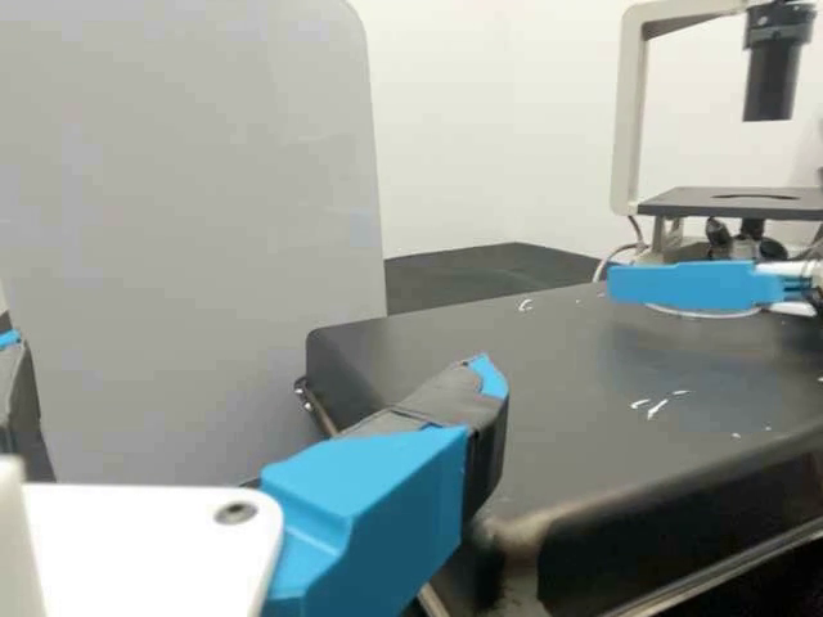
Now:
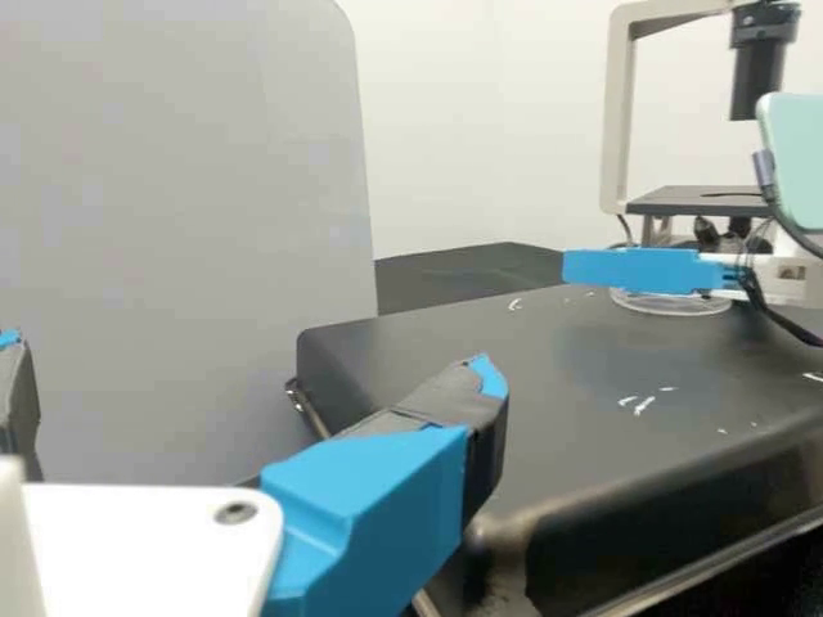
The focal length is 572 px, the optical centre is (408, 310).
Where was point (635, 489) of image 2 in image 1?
[649, 493]
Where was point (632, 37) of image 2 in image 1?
[644, 38]
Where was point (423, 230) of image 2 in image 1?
[432, 230]
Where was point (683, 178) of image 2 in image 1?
[695, 179]
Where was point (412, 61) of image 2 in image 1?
[422, 60]
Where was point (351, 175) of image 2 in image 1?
[362, 174]
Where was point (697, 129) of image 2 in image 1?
[709, 130]
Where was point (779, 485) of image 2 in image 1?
[795, 490]
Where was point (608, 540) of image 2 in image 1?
[621, 544]
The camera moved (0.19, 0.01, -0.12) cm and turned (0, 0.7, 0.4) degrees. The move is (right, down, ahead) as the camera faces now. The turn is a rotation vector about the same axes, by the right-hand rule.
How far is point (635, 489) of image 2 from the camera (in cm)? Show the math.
Match in image 1: (649, 493)
Lens distortion: small
With the camera's turn undone = (649, 493) rotated by (0, -0.7, -0.4) degrees = (642, 490)
Shift in x = 642 − 635 = 7 px, too small to triangulate
Depth by eye ≈ 23.3 cm
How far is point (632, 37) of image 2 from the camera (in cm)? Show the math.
Match in image 1: (644, 38)
Lens distortion: small
With the camera's turn undone = (644, 38) rotated by (0, -0.7, -0.4) degrees = (634, 38)
Shift in x = 634 − 632 = 2 px, too small to triangulate
Depth by eye ≈ 66.1 cm
